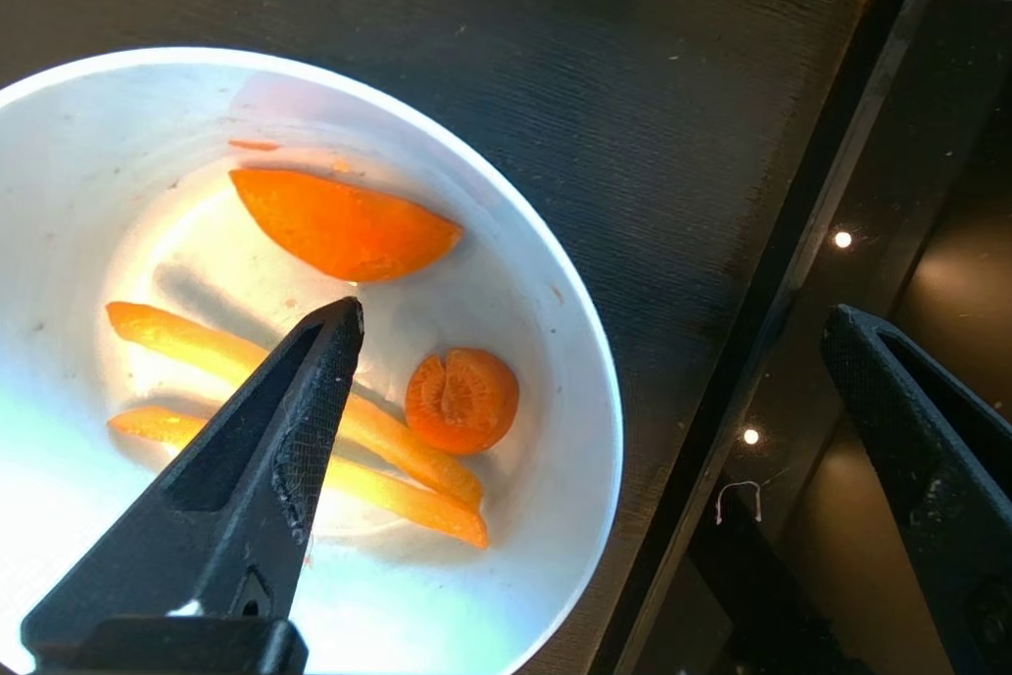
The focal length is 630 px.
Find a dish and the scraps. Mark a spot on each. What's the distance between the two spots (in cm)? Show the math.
Dish: at (36, 234), depth ≈ 11.2 cm
Scraps: at (341, 220), depth ≈ 12.9 cm
Offset across the image ≈ 5.0 cm
Depth offset = 12.9 − 11.2 = 1.7 cm
Straight-line distance = √(offset across the image² + depth offset²) = √(5.0² + 1.7²) = 5.3 cm
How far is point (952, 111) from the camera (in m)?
0.138
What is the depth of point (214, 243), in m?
0.136
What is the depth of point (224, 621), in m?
0.062
